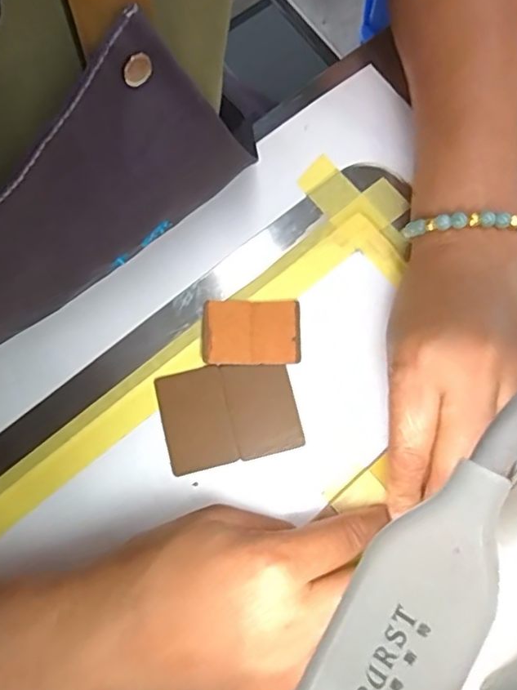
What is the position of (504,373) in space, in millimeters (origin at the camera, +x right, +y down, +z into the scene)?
(96, 11, 221)

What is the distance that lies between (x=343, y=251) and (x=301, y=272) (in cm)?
2.6

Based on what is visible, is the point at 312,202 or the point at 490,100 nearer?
the point at 490,100

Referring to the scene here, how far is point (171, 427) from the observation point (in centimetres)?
29.5

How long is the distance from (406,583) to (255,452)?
17.4 centimetres

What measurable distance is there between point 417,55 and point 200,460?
0.246m

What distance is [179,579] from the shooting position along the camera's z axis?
0.738 ft

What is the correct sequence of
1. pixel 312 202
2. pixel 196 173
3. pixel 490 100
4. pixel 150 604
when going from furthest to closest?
pixel 312 202
pixel 490 100
pixel 196 173
pixel 150 604

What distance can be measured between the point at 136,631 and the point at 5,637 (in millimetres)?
48

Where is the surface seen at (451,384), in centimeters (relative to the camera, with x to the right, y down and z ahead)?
(7.6, 1.5, 22.4)

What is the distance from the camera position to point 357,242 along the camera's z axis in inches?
12.42

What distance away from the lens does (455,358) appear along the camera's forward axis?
0.727ft

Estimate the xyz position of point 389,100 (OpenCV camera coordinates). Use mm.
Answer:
(78, -147, 336)

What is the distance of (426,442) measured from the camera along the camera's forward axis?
232 mm

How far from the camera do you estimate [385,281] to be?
311 mm

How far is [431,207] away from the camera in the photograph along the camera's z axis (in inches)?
11.03

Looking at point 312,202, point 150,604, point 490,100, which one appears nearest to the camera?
point 150,604

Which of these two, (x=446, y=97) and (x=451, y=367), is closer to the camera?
(x=451, y=367)

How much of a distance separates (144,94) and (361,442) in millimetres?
194

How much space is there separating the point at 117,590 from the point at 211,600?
3.8 cm

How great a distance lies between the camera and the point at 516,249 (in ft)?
0.896

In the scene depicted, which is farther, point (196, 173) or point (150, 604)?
point (196, 173)

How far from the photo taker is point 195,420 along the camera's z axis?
11.66 inches
